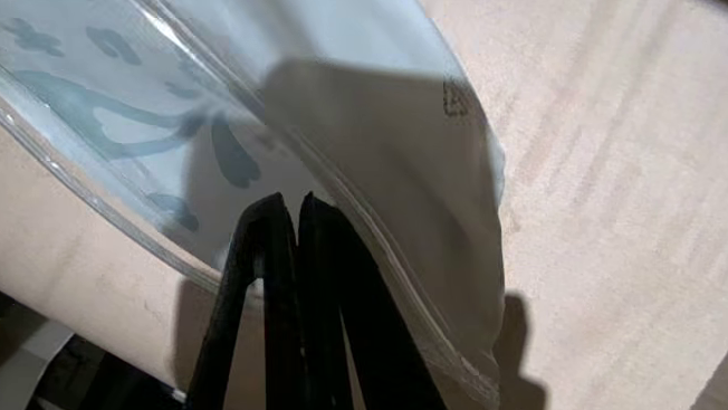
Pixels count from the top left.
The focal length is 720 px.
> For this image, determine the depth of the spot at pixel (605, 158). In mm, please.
257 mm from the camera.
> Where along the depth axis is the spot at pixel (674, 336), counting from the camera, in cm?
Depth: 25.9 cm.
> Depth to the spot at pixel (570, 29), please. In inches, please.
It's 10.1 in away.
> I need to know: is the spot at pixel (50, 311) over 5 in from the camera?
yes
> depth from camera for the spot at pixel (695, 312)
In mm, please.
It's about 259 mm away.
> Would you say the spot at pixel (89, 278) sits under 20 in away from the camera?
yes
